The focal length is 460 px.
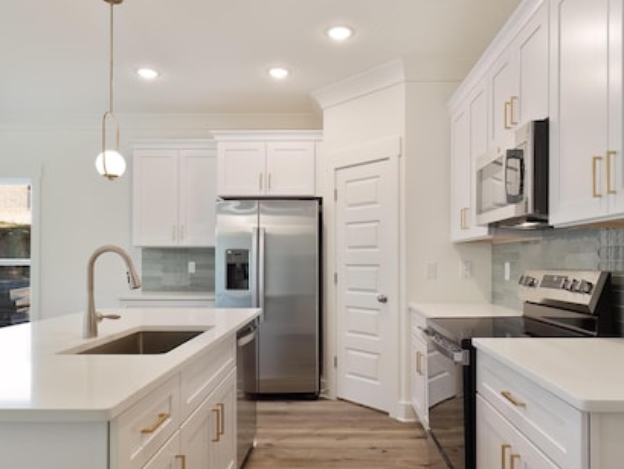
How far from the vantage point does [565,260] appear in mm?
2292

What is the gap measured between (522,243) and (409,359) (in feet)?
3.84

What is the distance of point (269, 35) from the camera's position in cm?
322

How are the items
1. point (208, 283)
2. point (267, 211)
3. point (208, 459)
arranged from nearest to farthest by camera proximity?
point (208, 459), point (267, 211), point (208, 283)

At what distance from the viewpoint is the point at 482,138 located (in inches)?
107

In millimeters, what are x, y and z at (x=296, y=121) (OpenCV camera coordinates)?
(-152, -1155, 4838)

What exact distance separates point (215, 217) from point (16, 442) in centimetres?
354

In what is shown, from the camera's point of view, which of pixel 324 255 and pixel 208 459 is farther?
pixel 324 255

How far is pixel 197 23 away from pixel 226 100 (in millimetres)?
1434

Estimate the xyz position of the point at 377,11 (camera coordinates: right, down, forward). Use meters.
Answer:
(0.41, -1.36, 2.90)

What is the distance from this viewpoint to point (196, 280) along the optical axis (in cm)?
490

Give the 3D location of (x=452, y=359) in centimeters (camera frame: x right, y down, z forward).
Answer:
(61, 55, 195)

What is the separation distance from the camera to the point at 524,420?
4.43 feet

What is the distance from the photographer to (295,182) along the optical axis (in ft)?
14.1

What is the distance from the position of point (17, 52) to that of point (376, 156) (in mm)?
2769

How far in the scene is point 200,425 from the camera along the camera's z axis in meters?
1.71

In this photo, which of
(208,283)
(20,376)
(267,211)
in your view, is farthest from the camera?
(208,283)

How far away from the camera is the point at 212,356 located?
192 centimetres

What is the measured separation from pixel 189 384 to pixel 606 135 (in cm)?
162

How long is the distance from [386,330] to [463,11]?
2.22 m

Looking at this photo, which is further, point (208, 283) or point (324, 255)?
point (208, 283)

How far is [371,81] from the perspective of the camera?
3.76 metres
